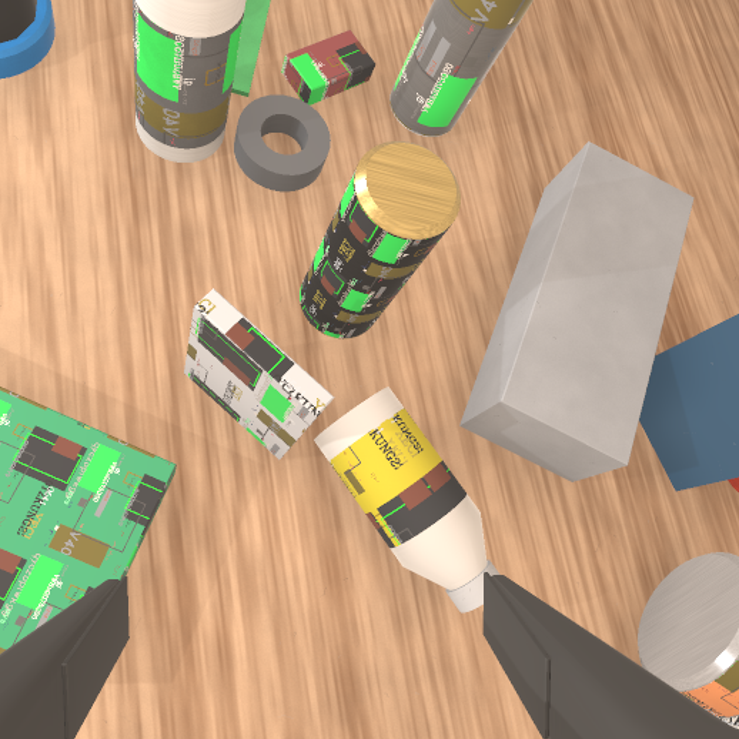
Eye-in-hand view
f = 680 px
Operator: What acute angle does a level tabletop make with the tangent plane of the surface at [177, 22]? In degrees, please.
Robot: 90
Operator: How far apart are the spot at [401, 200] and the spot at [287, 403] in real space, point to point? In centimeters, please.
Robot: 10.8
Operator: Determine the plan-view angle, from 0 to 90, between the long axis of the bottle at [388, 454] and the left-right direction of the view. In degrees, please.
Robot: 52
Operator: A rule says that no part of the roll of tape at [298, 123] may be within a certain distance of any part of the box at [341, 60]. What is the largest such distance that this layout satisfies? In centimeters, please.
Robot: 1.3
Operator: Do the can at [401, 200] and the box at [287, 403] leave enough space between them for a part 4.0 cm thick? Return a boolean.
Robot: true
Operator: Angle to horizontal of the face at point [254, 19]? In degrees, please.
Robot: 0
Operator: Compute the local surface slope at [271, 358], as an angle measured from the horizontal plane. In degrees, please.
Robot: 0
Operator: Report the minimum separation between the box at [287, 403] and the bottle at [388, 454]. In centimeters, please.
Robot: 0.7
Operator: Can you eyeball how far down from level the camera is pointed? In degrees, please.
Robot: 64
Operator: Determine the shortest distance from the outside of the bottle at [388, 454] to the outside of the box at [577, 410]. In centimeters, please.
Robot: 3.9
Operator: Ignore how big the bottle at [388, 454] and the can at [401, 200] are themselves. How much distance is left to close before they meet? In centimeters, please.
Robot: 4.3
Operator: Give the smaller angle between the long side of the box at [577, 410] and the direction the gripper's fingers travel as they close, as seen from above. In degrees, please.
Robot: 66
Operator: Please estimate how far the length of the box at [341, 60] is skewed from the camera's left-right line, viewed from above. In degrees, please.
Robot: 36
